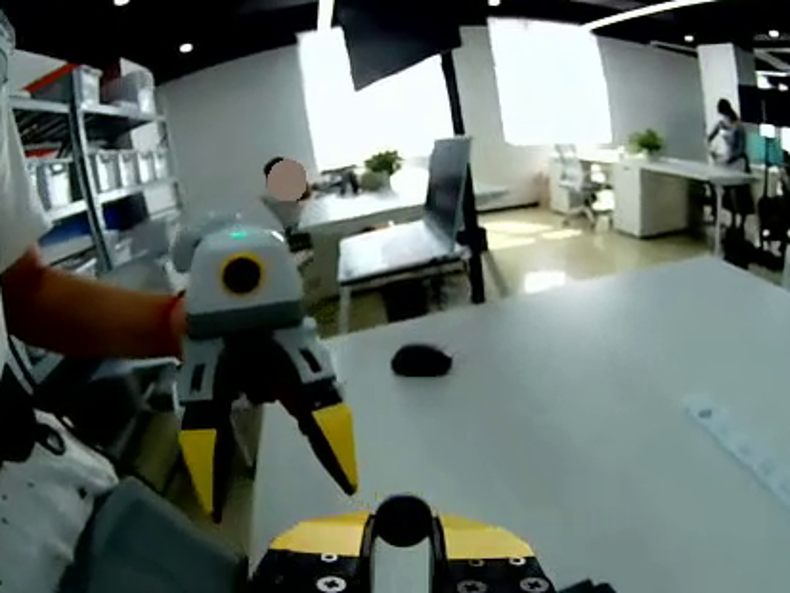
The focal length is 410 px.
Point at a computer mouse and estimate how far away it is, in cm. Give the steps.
Location: (419, 360)
Opposite edges: (391, 360), (452, 360)
Span in the image = 452 − 391 = 61 px
Physical span ≈ 9.7 cm
Depth = focal length × physical span / span in the image = 410 × 9.7 / 61 = 65.2 cm
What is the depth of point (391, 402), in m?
0.586
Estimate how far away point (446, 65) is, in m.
0.814
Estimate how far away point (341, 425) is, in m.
0.224
